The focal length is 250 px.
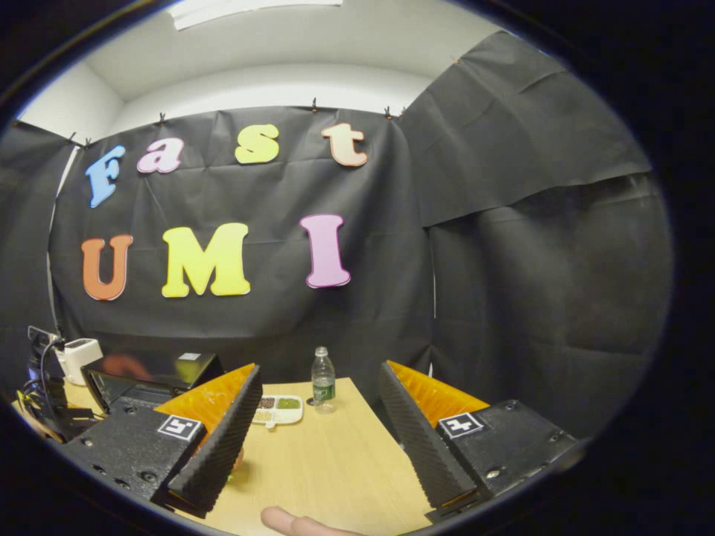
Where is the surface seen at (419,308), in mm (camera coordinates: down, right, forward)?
(196, 274, 1010)

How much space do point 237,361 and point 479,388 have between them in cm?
91.6

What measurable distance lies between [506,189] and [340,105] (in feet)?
3.279

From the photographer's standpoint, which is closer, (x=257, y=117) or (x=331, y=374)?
(x=331, y=374)

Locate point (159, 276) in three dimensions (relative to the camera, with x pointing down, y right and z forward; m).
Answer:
(0.034, -0.760, 0.698)

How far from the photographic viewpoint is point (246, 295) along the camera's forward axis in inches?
32.02

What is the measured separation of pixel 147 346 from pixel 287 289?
0.659 meters

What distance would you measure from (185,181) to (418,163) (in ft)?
3.442

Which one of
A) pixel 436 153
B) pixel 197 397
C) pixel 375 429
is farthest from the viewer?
pixel 436 153

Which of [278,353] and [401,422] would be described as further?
[278,353]

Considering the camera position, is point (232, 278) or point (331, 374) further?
point (232, 278)

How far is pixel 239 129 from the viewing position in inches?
33.87

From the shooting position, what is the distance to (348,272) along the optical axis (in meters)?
0.938

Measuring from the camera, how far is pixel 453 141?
0.777 meters

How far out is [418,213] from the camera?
41.09 inches

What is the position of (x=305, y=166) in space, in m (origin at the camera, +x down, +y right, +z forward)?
(-0.495, -0.205, 0.928)

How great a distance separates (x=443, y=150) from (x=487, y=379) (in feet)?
3.249

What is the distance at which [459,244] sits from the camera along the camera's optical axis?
85.3 centimetres

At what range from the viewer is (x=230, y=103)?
873mm

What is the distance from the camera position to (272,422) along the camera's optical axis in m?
0.470

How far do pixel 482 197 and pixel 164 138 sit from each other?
1407 millimetres

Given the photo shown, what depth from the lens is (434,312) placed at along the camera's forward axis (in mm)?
1016

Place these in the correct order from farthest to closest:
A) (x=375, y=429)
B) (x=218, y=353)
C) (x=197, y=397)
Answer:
(x=218, y=353), (x=375, y=429), (x=197, y=397)
